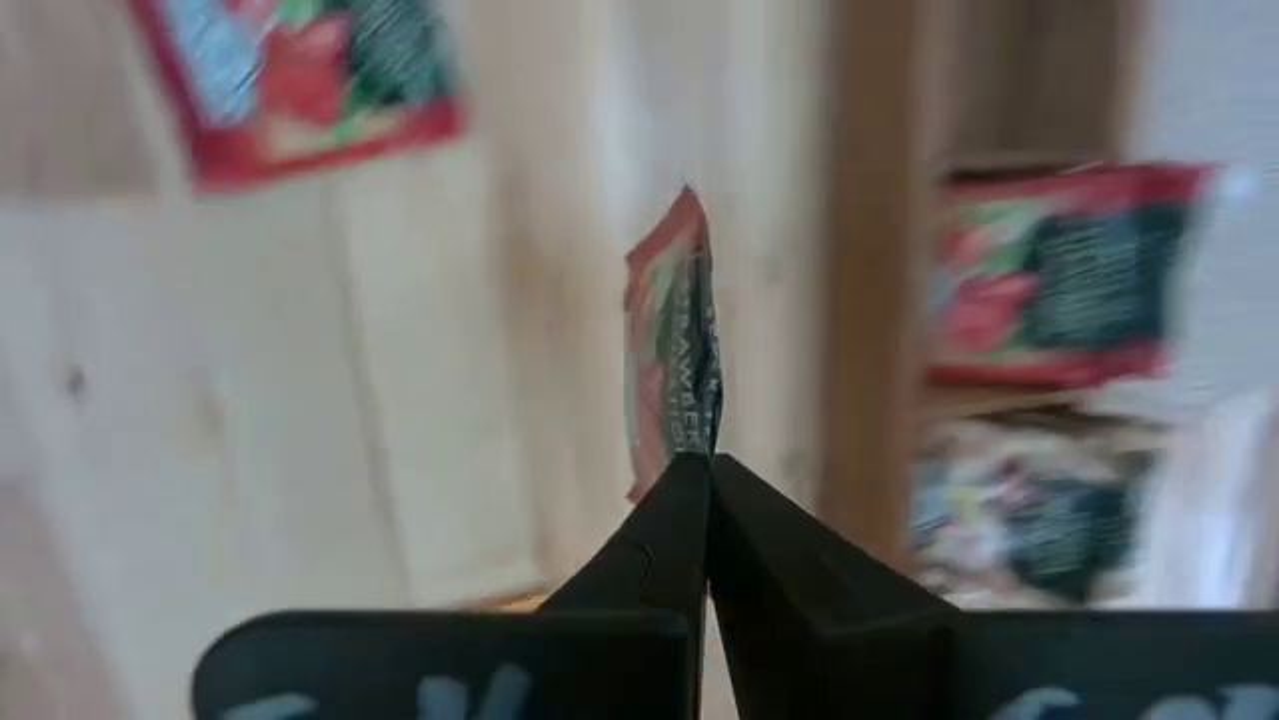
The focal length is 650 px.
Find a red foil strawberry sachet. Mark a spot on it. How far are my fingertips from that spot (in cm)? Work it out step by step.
Where the fingertips would meet: at (704, 475), depth ≈ 10.9 cm
Red foil strawberry sachet: at (308, 81), depth ≈ 17.5 cm
Ahead = object depth - fingertip depth = 17.5 - 10.9 = 6.6 cm
Right of the fingertips ≈ -10.1 cm
Down from the fingertips ≈ -9.6 cm
Total distance = sqrt(ahead^2 + right^2 + down^2) = sqrt(6.6^2 + (-10.1)^2 + (-9.6)^2) = 15.4 cm
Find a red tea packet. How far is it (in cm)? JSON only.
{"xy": [672, 343], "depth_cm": 13.4}
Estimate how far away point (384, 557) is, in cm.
21.7
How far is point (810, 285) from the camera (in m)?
0.234
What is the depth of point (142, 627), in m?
0.202
